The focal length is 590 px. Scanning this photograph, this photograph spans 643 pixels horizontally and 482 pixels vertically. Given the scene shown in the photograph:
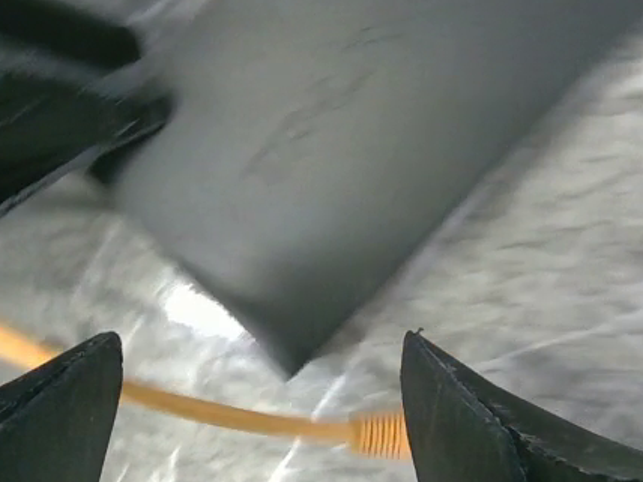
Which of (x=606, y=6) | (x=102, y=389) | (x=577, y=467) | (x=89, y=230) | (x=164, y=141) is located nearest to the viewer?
(x=577, y=467)

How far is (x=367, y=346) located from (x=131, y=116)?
0.108 metres

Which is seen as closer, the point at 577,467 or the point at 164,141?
the point at 577,467

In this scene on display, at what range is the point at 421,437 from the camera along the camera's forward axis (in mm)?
124

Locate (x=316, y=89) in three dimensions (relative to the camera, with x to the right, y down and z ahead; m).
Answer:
(-0.002, -0.044, 0.176)

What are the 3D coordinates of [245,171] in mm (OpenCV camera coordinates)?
(-24, -21, 184)

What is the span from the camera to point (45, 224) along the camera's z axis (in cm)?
23.5

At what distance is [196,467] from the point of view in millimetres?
225

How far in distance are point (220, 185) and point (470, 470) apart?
122mm

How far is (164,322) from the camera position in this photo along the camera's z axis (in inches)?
8.82

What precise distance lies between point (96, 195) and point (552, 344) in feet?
0.567

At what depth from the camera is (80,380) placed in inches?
4.52

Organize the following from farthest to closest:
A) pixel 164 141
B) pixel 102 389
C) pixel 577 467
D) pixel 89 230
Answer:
pixel 89 230 → pixel 164 141 → pixel 102 389 → pixel 577 467

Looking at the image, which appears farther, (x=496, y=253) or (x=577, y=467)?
(x=496, y=253)

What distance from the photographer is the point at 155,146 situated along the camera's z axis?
0.625 feet

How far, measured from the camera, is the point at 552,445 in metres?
0.080

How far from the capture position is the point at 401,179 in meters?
0.172

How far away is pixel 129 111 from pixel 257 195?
46 millimetres

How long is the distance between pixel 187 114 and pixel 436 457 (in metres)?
0.128

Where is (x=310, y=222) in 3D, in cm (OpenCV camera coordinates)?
(-0.4, -0.5, 18.0)

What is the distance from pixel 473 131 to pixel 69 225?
0.158 metres

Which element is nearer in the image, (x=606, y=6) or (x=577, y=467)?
(x=577, y=467)

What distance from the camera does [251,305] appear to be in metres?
0.187
